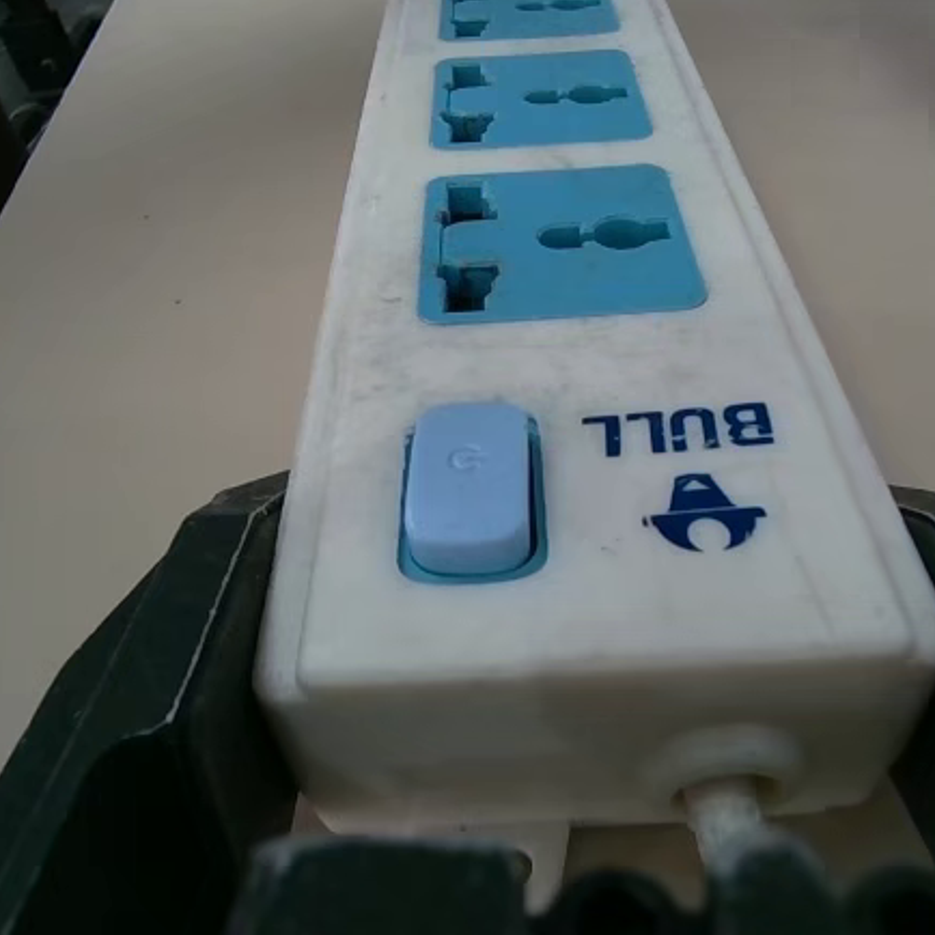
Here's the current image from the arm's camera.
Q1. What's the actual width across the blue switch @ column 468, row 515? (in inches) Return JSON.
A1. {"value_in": 0.4}

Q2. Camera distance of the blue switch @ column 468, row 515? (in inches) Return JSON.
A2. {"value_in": 2.7}

